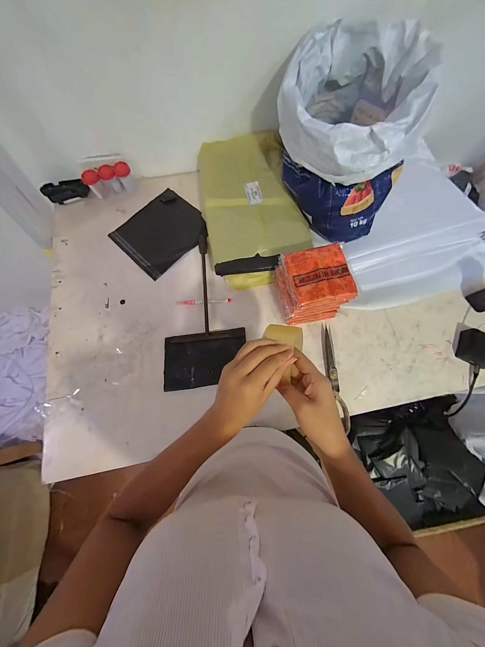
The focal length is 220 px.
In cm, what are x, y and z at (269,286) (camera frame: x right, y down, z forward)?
(7.4, -10.1, 58.9)

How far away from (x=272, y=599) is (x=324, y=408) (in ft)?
0.52

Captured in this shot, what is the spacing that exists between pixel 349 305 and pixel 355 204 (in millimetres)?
242

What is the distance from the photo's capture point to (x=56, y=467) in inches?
18.16

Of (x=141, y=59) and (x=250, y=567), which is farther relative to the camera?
(x=141, y=59)

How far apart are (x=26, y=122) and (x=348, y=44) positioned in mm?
746

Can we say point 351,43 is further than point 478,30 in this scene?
No

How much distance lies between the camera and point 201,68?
535mm

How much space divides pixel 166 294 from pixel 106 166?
40.8 cm

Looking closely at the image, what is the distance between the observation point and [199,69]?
53.5cm

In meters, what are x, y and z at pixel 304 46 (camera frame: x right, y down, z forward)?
(0.123, -0.549, 0.430)

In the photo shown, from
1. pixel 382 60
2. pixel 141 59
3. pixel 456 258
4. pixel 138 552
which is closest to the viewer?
pixel 138 552

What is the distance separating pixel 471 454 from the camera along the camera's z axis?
2.586ft

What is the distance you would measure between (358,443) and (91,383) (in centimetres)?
92.4

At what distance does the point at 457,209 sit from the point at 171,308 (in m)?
0.89

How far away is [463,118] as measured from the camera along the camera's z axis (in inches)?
30.55

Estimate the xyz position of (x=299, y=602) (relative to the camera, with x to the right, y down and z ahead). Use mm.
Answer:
(41, 199, 155)

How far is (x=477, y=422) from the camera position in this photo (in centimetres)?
77.8

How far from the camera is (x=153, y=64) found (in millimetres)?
498

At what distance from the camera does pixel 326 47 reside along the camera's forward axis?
449 millimetres

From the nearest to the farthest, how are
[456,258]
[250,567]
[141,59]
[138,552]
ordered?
[250,567], [138,552], [141,59], [456,258]

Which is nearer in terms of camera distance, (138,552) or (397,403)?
(138,552)

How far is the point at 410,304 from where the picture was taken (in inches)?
22.88
